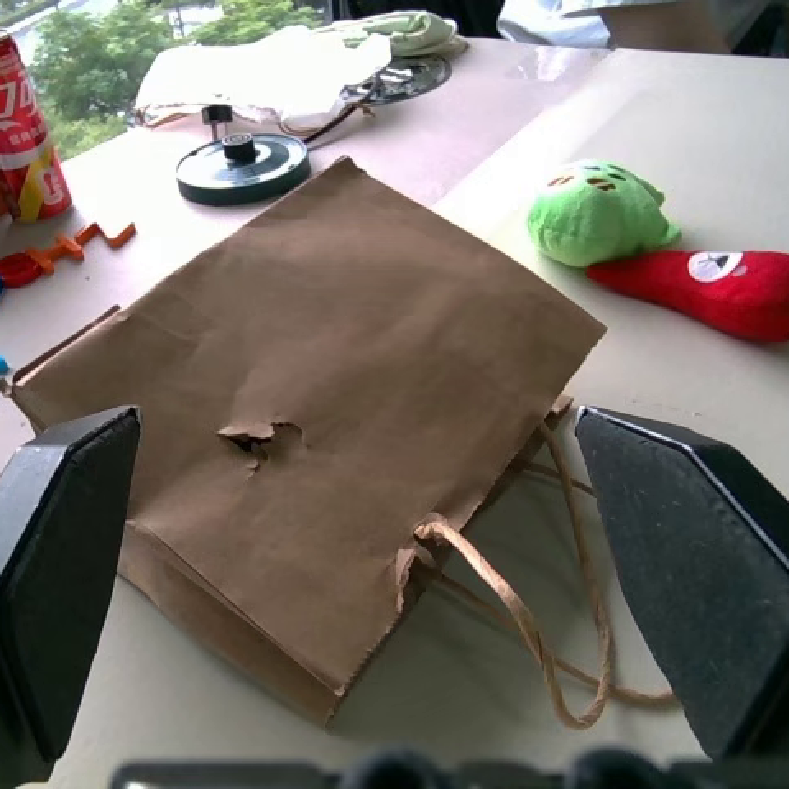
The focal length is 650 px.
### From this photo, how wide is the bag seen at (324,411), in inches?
My estimate is 5.6 in.

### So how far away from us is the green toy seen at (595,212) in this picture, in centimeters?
35.7 cm.

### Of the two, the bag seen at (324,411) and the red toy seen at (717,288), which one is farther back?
The red toy sits farther back.

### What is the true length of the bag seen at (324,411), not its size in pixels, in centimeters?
About 20.1 cm, I think.

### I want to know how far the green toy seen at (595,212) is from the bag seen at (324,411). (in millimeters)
About 226 mm apart.

